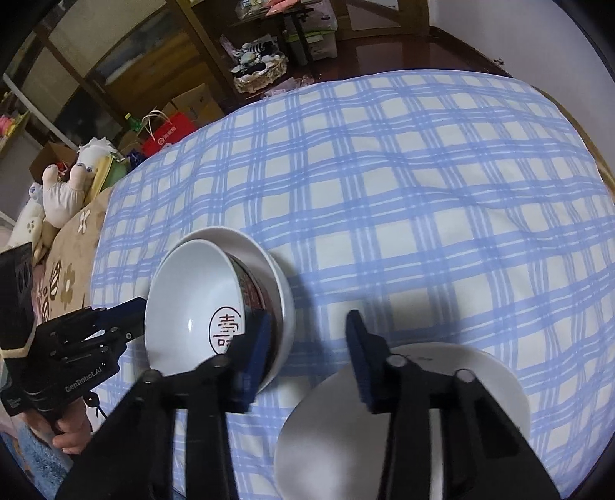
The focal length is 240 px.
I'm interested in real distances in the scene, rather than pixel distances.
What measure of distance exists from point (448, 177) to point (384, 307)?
13.7 cm

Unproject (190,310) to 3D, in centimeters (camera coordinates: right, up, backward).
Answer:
(-9.7, -4.7, -17.8)

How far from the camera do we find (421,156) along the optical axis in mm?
207

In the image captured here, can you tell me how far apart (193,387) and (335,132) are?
0.267 meters

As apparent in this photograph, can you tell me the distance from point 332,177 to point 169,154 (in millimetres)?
311

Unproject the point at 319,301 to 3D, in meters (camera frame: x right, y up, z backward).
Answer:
(0.011, -0.037, -0.184)

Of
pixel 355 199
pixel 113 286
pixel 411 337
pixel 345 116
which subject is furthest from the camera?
pixel 113 286

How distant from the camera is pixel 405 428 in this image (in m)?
0.047

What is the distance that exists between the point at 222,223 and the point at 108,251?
26.3 centimetres

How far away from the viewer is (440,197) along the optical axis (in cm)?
17.6

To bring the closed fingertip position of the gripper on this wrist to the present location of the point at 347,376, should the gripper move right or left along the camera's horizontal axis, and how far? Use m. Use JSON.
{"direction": "right", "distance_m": 0.025}

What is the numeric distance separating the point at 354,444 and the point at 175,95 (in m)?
1.535

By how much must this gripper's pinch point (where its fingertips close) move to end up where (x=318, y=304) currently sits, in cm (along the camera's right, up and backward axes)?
(0.8, -0.3, -5.4)

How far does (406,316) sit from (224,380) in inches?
5.32

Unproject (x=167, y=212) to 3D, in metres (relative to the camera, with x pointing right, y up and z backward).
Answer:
(-0.199, 0.061, -0.293)

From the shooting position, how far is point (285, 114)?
10.99 inches

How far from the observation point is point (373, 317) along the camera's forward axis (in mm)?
168

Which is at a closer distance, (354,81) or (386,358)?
(386,358)

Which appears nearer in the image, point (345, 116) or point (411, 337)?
point (411, 337)

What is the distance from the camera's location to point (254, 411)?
0.169m

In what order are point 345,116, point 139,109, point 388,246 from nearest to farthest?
1. point 388,246
2. point 345,116
3. point 139,109

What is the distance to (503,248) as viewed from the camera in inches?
5.65

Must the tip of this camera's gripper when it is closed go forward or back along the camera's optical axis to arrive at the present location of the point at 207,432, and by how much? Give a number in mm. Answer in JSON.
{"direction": "back", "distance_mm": 84}

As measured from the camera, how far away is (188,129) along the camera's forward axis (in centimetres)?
78.4

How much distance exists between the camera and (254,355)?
8.6cm

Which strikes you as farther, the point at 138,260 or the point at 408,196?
the point at 138,260

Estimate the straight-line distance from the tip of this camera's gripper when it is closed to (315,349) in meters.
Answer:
0.059
